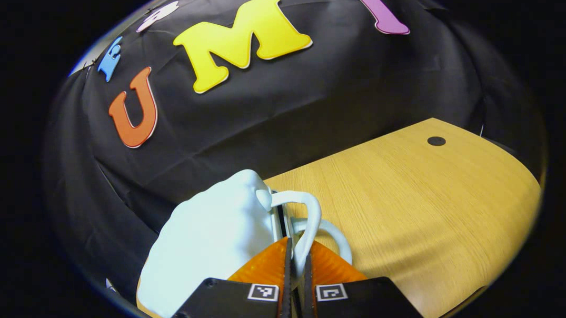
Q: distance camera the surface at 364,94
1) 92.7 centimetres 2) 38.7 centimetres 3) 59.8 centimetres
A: 2
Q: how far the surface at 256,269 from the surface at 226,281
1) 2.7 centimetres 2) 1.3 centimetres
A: 1
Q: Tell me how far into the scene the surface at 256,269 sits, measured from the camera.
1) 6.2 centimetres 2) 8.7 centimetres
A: 2
